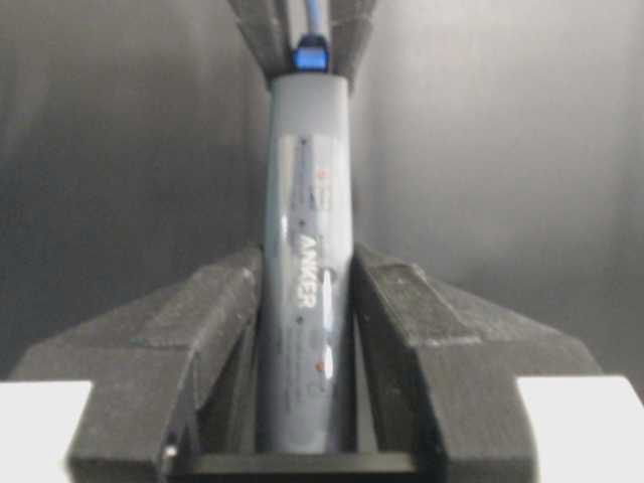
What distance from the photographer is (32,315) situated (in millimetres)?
243

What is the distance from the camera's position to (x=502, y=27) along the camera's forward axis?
259mm

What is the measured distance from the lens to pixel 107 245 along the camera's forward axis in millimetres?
246

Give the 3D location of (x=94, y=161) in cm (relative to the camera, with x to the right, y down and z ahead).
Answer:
(-8.4, -2.9, 24.7)

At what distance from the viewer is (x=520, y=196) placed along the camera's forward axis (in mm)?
261

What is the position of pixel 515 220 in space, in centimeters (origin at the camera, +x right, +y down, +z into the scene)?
(8.4, -0.7, 26.1)

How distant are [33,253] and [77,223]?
20mm

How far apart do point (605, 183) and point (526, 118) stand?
0.139 ft

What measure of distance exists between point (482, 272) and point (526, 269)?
0.02 m

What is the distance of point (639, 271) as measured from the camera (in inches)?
10.42

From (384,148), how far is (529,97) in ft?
0.21

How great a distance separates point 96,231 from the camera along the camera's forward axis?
0.807 feet

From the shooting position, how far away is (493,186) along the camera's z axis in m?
0.26

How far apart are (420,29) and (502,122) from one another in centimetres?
5.0

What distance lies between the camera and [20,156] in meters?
0.25

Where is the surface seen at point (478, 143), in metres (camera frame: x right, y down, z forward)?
(0.068, -0.038, 0.260)

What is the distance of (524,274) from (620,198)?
5.0cm

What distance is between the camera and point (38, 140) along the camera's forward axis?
24.6 cm
